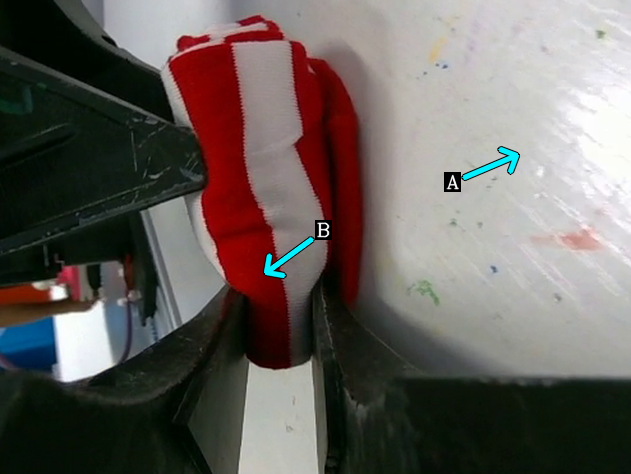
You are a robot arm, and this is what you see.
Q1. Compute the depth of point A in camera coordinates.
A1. 3.4 inches.

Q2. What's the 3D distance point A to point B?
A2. 2.5 inches.

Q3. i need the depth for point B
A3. 4.8 inches.

